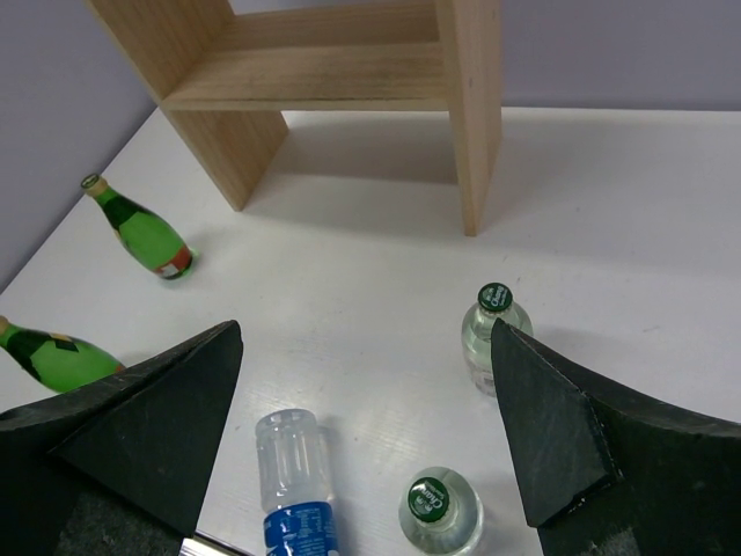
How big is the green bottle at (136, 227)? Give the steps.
Real size ≈ 18.7 cm
Edge pixels: (84, 179), (186, 273)
Size in pixels = √((186 − 84)² + (273 − 179)²) = 139 px
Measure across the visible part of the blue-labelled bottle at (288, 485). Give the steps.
Real size ≈ 6.6 cm
Edge pixels: (260, 489), (328, 480)
Size in pixels = √((328 − 260)² + (489 − 480)²) = 69 px
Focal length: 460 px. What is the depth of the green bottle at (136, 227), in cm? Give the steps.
Depth = focal length × real size ÷ size in pixels = 460 × 18.7 ÷ 139 = 61.9 cm
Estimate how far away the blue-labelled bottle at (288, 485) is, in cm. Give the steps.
Depth = focal length × real size ÷ size in pixels = 460 × 6.6 ÷ 69 = 44.0 cm
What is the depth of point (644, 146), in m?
0.626
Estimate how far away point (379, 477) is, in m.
0.469
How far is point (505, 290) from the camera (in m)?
0.365
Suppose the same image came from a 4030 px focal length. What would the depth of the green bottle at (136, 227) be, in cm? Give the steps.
Depth = focal length × real size ÷ size in pixels = 4030 × 18.7 ÷ 139 = 542.2 cm
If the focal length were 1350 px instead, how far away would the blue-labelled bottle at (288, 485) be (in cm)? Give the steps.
Depth = focal length × real size ÷ size in pixels = 1350 × 6.6 ÷ 69 = 129.1 cm
